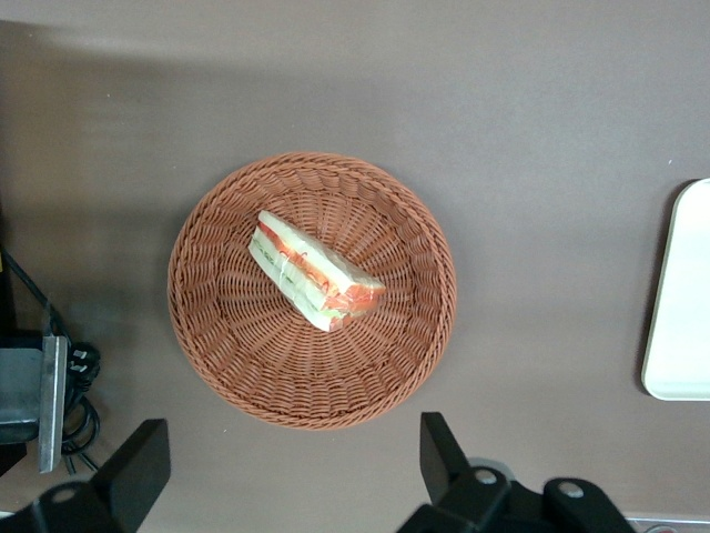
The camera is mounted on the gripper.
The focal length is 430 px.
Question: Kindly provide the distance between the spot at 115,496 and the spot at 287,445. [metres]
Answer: 0.456 metres or so.

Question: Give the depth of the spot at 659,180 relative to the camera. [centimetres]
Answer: It's roughly 47.5 centimetres from the lens.

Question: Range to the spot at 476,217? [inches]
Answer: 18.9 inches from the camera.

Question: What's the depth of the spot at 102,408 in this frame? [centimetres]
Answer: It's about 51.9 centimetres away.

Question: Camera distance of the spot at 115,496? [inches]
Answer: Approximately 4.3 inches.

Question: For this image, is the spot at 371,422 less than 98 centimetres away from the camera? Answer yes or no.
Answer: yes

